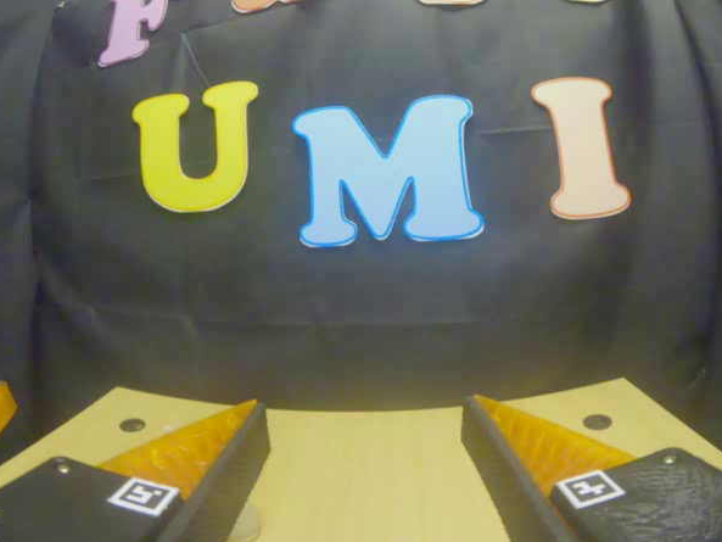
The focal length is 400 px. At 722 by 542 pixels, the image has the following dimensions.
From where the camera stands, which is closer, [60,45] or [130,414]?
[130,414]

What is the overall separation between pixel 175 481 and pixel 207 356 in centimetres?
80.8

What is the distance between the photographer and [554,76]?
0.622 m

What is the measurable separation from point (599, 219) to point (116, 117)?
1.122 m

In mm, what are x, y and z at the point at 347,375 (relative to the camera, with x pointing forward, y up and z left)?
(784, -246, 27)

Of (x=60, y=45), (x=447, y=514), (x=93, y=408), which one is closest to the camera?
(x=447, y=514)

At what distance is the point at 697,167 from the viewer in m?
0.564

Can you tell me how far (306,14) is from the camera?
676 mm

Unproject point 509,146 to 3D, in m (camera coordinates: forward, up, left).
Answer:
(0.666, 0.258, -0.281)

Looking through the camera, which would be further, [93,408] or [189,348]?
[189,348]

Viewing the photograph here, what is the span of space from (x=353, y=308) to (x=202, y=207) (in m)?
0.395

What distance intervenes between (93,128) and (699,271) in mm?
1488

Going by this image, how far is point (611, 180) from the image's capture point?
62.6 cm

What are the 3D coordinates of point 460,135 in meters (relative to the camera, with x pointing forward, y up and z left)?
(0.679, 0.283, -0.188)

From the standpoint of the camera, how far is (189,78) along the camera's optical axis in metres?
0.731

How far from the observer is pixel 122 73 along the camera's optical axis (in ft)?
2.442

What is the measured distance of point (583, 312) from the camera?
695mm

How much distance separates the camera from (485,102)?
66.2 centimetres

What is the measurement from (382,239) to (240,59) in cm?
54.5

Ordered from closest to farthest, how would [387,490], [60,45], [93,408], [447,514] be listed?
[447,514]
[387,490]
[93,408]
[60,45]

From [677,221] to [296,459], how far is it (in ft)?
2.879

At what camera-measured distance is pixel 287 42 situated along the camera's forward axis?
0.693m

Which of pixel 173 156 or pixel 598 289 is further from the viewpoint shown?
pixel 173 156
